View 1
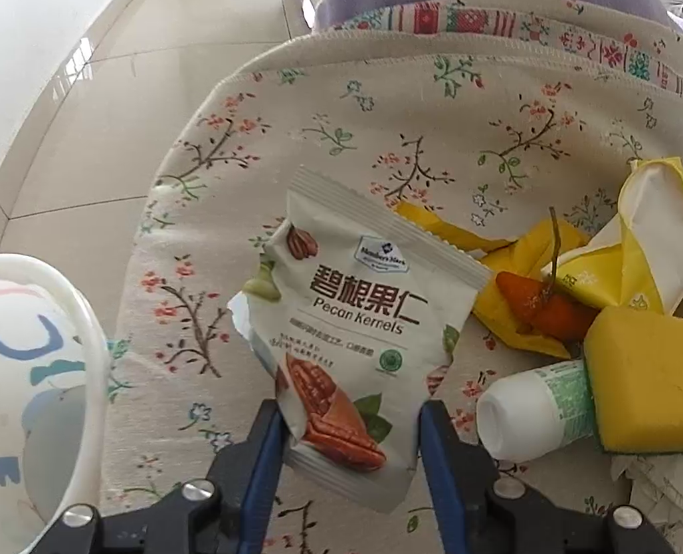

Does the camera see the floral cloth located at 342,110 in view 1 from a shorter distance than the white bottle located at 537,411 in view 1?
No
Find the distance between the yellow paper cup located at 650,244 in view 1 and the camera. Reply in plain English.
0.155m, roughly.
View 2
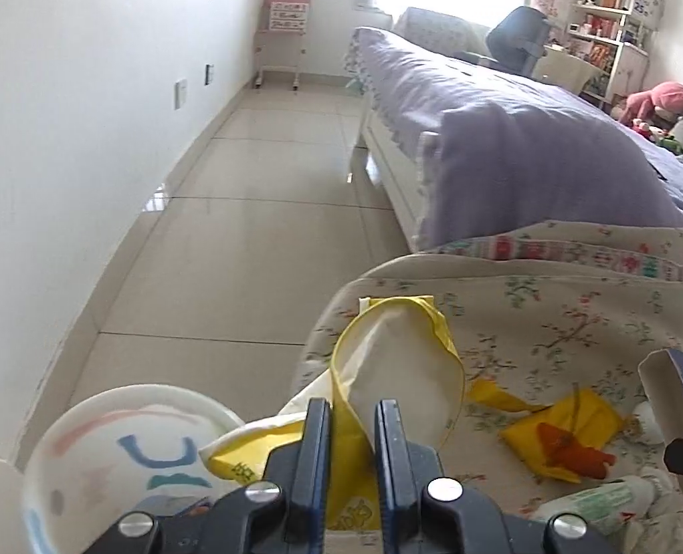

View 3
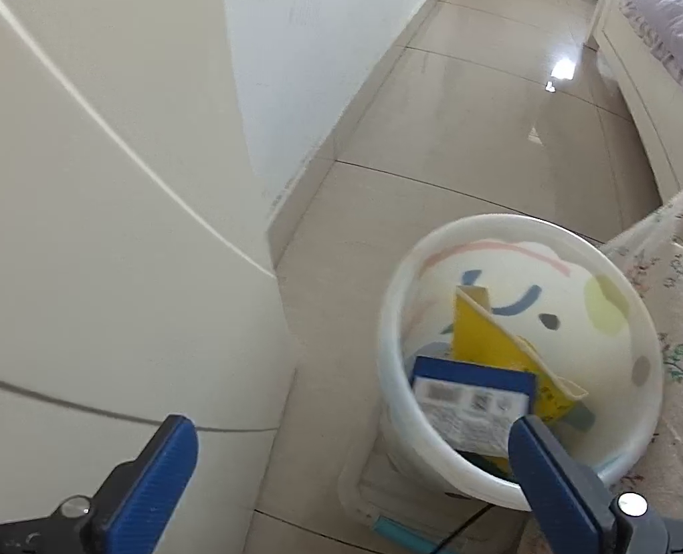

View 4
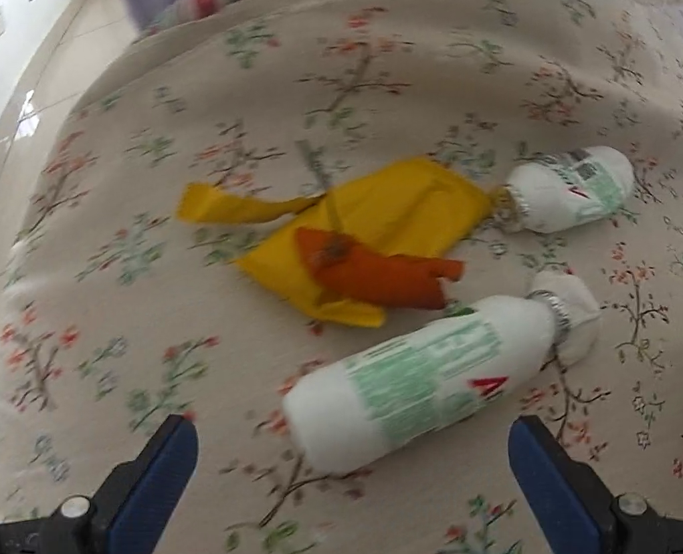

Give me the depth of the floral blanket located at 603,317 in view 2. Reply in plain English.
Maybe 0.305m.
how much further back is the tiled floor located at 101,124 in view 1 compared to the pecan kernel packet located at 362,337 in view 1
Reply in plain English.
Estimated 0.614m.
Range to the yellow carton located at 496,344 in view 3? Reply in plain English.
0.282m from the camera.
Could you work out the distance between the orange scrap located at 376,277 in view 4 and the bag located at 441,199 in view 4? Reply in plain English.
My estimate is 0.072m.
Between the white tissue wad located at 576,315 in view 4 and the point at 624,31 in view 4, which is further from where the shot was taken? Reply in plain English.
the point at 624,31 in view 4
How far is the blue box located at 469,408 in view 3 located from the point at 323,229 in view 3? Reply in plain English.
Roughly 0.453m.
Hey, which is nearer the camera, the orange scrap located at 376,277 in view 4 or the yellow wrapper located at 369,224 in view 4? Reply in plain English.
The orange scrap.
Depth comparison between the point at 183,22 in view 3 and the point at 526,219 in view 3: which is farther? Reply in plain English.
My answer is the point at 526,219 in view 3.
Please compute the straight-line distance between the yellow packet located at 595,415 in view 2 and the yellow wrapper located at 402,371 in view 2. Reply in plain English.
About 0.259m apart.
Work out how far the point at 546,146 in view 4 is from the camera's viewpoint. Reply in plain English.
It's 0.240m away.
